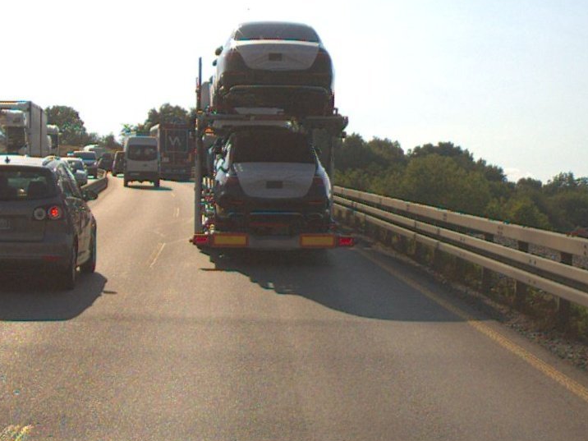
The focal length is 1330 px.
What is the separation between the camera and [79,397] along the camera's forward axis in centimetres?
888

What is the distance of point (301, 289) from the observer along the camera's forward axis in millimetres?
17005

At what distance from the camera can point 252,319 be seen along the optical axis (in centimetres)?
1360

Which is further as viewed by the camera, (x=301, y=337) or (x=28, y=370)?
(x=301, y=337)

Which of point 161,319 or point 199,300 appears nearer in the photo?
point 161,319

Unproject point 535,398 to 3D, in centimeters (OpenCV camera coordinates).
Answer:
(164, 116, 911)

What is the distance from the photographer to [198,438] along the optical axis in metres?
7.48

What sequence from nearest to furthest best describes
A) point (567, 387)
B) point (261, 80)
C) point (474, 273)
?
point (567, 387) → point (474, 273) → point (261, 80)

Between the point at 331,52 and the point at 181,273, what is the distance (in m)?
4.04

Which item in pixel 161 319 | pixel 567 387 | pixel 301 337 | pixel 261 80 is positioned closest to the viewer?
pixel 567 387

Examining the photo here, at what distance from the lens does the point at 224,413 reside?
841 centimetres

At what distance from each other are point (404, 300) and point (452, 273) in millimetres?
3204

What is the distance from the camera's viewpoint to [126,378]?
32.0 feet

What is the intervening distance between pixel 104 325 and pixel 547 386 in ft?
16.2

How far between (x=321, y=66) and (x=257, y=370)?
10.4m

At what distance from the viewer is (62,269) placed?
1535cm

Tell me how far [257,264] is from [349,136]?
8.81 ft

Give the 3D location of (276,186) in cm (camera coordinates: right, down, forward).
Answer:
(-27, -49, 2021)

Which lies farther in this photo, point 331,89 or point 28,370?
point 331,89

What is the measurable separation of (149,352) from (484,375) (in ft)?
9.19

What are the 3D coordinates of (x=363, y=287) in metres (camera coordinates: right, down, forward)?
(0.91, 0.82, 17.43)

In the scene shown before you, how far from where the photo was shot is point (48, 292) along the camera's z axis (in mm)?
15986

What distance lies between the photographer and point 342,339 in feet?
39.9
